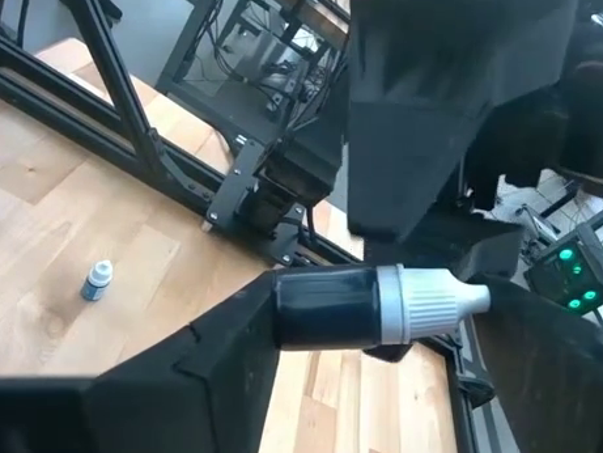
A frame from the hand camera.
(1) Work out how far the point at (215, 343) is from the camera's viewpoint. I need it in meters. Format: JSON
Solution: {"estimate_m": 0.069}
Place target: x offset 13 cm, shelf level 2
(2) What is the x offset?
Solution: 13 cm
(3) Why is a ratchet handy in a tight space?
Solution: It turns a fastener with short back-and-forth swings without being lifted off.
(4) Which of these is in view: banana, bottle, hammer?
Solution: Bottle
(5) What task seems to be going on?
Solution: Grasping
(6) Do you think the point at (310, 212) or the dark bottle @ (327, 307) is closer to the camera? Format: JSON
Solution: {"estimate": "dark bottle @ (327, 307)"}
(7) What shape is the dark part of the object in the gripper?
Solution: It is roughly a cylinder.
